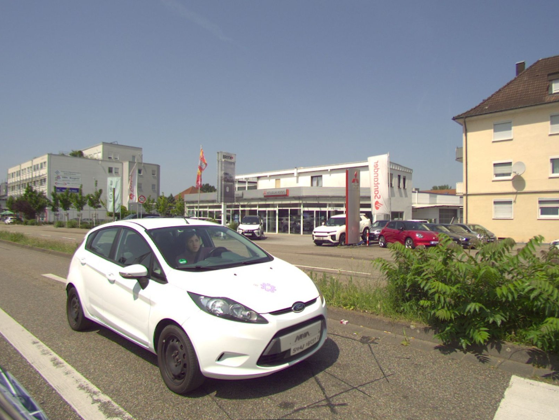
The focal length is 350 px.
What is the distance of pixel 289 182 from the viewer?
3976 cm

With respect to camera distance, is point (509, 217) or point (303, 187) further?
point (303, 187)

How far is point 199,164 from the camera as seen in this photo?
27442 mm

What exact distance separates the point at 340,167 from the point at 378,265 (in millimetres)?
23019

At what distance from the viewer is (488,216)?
26026mm

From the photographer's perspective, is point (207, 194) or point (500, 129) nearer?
point (500, 129)

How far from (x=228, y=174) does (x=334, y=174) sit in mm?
12893

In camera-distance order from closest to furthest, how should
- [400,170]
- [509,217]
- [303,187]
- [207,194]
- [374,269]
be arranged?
1. [374,269]
2. [509,217]
3. [400,170]
4. [303,187]
5. [207,194]

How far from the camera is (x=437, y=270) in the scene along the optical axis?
36.8 ft

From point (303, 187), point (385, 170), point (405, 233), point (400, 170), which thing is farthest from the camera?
point (303, 187)

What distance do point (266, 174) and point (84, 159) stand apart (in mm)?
55829

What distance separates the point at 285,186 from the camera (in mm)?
40088

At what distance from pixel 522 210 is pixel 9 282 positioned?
2872 cm

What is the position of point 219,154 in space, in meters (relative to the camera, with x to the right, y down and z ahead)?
(-4.45, -4.06, 26.24)

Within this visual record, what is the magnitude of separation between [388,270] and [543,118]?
21.0 metres

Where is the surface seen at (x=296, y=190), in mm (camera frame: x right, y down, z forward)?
(1601, -1745, 32311)

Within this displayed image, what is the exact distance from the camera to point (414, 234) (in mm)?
17088

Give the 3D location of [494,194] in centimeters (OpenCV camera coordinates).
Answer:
(1606, -115, 2576)

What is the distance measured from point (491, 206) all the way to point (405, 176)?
11.7 m

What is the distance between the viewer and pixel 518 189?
973 inches

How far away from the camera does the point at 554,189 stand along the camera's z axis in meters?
23.3

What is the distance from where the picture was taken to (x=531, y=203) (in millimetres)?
24217

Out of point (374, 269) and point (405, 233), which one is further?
point (405, 233)
